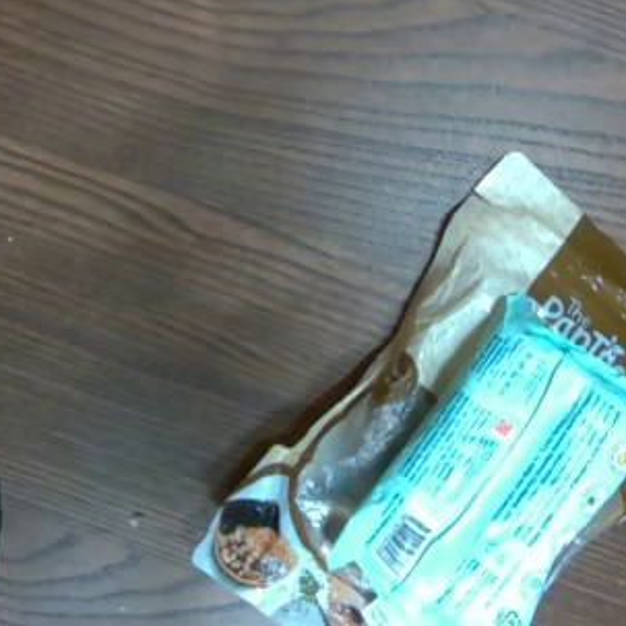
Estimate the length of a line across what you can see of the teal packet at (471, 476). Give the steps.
Physical size ≈ 7.0 cm
Edge pixels: (413, 436), (569, 544)
Size in pixels = √((569 - 413)² + (544 - 436)²) = 190 px
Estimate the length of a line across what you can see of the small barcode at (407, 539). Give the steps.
Physical size ≈ 2.1 cm
Edge pixels: (388, 566), (420, 523)
Size in pixels = √((420 - 388)² + (566 - 523)²) = 54 px
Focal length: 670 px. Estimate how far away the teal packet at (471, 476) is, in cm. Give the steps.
Distance = focal length · physical size / size in pixels = 670 · 7.0 / 190 = 24.7 cm
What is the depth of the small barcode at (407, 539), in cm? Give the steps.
Distance = focal length · physical size / size in pixels = 670 · 2.1 / 54 = 26.1 cm
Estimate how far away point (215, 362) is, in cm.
30.3
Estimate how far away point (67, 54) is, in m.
0.29
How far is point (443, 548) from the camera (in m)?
0.25
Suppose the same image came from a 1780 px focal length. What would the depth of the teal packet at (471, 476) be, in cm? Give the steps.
Distance = focal length · physical size / size in pixels = 1780 · 7.0 / 190 = 65.6 cm
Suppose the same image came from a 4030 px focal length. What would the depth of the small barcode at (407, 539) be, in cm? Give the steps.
Distance = focal length · physical size / size in pixels = 4030 · 2.1 / 54 = 156.7 cm
